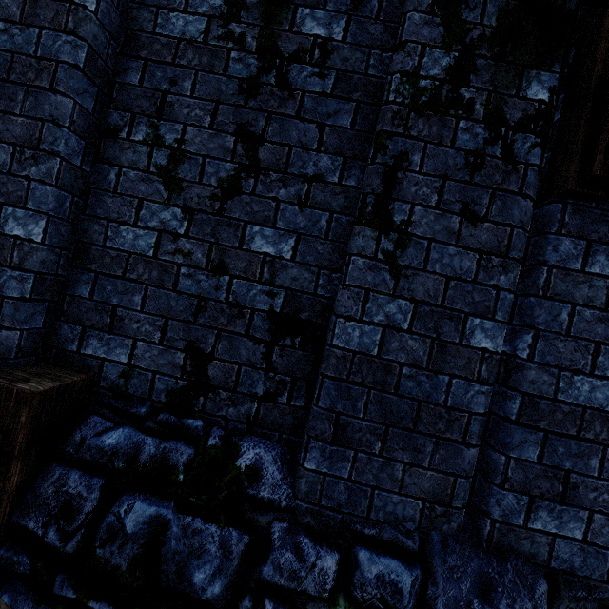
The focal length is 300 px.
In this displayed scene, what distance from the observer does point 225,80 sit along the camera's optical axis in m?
2.13

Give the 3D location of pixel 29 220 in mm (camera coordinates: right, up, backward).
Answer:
(-1693, 519, -1878)

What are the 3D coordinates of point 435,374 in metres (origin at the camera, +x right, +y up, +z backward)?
(0.76, -0.40, -1.76)

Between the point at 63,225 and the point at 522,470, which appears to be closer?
the point at 522,470

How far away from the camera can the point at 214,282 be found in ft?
6.94

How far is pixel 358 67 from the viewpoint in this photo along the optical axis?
82.4 inches

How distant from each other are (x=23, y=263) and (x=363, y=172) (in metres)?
2.24

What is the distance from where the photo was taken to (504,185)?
176cm

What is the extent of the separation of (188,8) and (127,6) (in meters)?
0.44

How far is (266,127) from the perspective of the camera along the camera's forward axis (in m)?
2.11

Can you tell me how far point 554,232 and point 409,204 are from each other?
0.85 metres

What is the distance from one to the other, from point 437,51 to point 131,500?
10.2ft

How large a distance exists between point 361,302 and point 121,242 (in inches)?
67.6

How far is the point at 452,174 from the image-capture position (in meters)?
1.77

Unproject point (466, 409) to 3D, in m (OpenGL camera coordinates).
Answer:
(0.93, -0.60, -1.75)

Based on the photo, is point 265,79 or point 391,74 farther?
point 265,79

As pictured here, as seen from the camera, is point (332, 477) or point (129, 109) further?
point (129, 109)

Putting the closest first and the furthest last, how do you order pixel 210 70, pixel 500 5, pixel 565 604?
pixel 565 604
pixel 500 5
pixel 210 70

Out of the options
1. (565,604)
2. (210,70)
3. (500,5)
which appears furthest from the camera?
(210,70)

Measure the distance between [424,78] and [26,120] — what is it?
2437 mm

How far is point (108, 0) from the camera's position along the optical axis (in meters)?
2.00

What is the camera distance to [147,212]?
2143 mm

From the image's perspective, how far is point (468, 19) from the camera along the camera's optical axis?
1.78 meters
